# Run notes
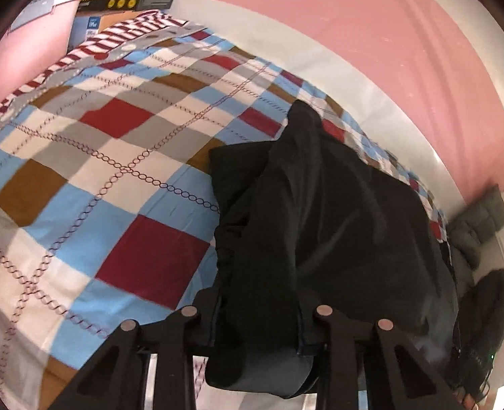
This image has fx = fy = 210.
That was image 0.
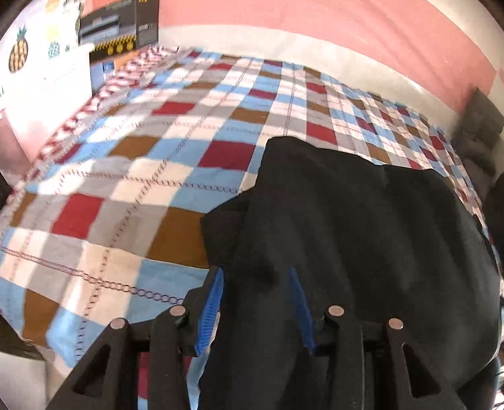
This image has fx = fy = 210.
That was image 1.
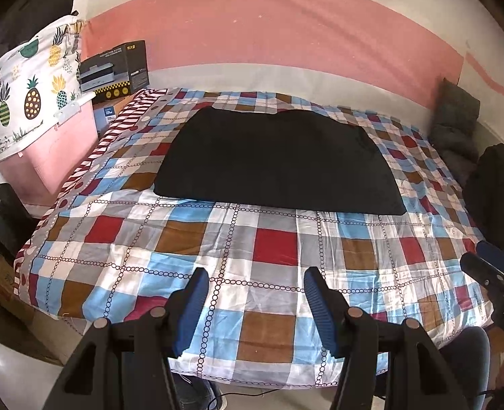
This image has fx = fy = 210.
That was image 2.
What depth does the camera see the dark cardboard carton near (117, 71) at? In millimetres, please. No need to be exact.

617

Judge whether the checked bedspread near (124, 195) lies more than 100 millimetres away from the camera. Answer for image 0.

yep

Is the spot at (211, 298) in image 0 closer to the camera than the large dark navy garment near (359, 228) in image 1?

yep

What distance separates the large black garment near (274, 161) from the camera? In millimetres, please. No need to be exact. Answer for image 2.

412

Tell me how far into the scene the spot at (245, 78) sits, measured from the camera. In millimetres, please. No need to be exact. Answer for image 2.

810

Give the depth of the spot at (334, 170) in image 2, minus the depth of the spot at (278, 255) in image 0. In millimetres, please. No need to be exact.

293

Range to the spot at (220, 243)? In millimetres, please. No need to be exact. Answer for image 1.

195

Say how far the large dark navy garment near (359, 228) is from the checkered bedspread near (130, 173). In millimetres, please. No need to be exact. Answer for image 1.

285

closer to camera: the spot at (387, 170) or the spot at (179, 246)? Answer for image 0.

spot at (179, 246)

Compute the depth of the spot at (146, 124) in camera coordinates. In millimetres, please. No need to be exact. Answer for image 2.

619

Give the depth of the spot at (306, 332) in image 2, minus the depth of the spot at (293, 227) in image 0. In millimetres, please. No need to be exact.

100

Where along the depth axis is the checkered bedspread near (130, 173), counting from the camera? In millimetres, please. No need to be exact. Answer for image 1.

247

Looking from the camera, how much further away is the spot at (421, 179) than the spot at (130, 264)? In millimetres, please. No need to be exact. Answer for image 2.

254

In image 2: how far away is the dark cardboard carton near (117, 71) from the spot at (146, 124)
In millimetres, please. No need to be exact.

368

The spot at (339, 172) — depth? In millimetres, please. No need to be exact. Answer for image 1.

214

